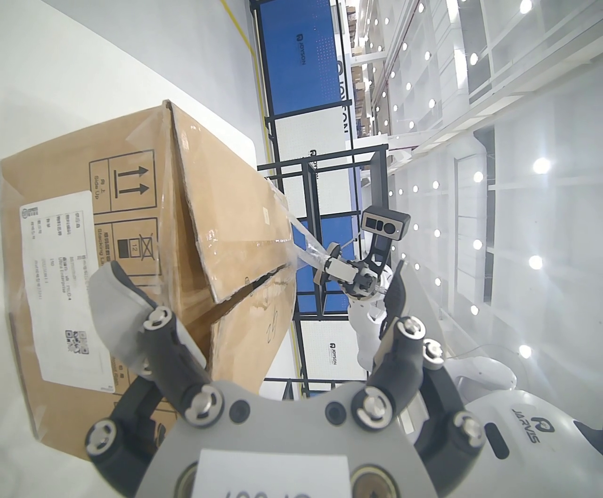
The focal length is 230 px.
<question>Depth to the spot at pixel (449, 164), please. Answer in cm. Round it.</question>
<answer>439 centimetres</answer>
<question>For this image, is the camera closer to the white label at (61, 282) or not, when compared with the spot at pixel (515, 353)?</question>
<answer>Yes</answer>
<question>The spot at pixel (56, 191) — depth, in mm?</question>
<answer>133 millimetres</answer>
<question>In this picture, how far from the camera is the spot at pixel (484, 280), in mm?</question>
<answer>4091 millimetres</answer>
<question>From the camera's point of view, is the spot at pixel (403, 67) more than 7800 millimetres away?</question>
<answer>No</answer>
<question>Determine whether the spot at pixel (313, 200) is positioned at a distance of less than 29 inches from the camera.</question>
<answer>No</answer>
